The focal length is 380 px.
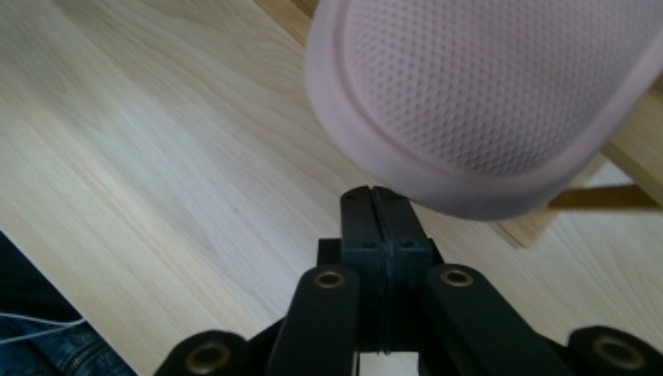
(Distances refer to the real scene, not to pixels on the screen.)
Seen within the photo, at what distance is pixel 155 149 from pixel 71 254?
0.118 meters

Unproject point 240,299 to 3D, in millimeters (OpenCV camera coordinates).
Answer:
(-77, 94, 317)

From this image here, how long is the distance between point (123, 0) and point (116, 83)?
2.95 inches

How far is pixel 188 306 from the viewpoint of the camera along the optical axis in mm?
320

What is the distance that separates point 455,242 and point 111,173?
302mm

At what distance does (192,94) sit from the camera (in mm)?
328

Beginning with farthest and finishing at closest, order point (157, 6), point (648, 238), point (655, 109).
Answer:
1. point (157, 6)
2. point (648, 238)
3. point (655, 109)

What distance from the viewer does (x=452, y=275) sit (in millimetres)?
74

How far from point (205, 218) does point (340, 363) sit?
0.291 m

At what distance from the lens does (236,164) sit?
12.70 inches

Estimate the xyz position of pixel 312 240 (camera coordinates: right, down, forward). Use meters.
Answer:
(-0.016, 0.044, 0.314)

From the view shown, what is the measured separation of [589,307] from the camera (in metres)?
0.297

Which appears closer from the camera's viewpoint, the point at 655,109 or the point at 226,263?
the point at 655,109

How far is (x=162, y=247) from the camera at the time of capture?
0.324 m

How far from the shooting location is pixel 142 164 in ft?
1.078

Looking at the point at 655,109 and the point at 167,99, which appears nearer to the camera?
the point at 655,109

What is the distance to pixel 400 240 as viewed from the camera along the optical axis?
82mm
